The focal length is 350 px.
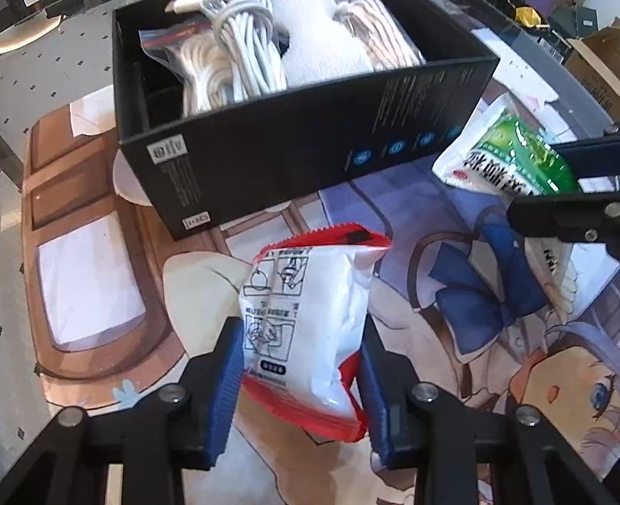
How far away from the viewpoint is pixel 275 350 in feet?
0.341

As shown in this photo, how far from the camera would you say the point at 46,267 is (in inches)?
6.05

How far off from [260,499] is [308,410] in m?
0.067

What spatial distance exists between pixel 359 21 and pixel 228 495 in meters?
0.256

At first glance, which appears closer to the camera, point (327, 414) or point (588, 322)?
point (327, 414)

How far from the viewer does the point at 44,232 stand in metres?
0.161

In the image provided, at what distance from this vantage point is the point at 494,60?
0.453ft

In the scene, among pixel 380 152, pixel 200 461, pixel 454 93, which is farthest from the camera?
pixel 380 152

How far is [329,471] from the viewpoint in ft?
0.426

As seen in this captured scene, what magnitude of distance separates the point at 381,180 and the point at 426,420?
14.3 cm

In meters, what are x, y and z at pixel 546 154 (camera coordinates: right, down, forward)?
(0.109, -0.043, 0.129)

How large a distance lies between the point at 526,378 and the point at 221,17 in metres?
0.228

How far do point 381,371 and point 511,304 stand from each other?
0.385 ft

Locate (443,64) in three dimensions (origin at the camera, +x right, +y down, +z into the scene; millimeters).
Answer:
(59, -81, 129)

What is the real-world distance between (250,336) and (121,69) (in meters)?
0.126

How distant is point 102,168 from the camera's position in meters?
0.181

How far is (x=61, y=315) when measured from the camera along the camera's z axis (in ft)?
0.475

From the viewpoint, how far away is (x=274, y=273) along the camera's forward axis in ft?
0.384

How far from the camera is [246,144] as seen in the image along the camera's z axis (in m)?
0.128

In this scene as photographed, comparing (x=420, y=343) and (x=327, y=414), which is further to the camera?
(x=420, y=343)

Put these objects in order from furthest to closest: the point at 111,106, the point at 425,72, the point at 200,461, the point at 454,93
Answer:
the point at 111,106 → the point at 454,93 → the point at 425,72 → the point at 200,461

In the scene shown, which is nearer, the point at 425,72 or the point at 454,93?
the point at 425,72

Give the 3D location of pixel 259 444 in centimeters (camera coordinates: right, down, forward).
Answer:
(-2.1, 8.2, 13.3)
